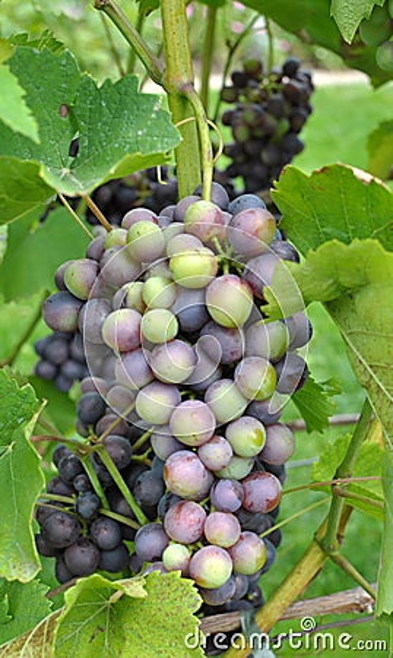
Input: Can you measure the spot at pixel (x=101, y=319) to the grape bunch at (x=177, y=399) (centimeters)? Reply in plain English.
Output: The estimated distance from the grape bunch at (x=177, y=399) to the spot at pixel (x=101, y=319) is 4.9 centimeters.
Input: Can you measure the grape stem at (x=120, y=484) to the spot at pixel (x=70, y=493) (centimeters)? Reply in plain English.
Output: The estimated distance from the spot at pixel (x=70, y=493) to the grape stem at (x=120, y=484) is 4.6 centimeters.
Input: Can you measure the spot at pixel (x=149, y=492) to the spot at pixel (x=209, y=193) (centimeters)? Reply in plain English.
Output: The estimated distance from the spot at pixel (x=209, y=193) to the spot at pixel (x=149, y=492) is 13.3 centimeters.
Input: From the camera's point of view, how much farther is the spot at pixel (x=70, y=493) than the grape bunch at (x=177, y=399) (centimeters)? Reply in plain English.
Output: The additional distance from the camera to the spot at pixel (x=70, y=493), beyond the grape bunch at (x=177, y=399), is 10.1 centimeters.
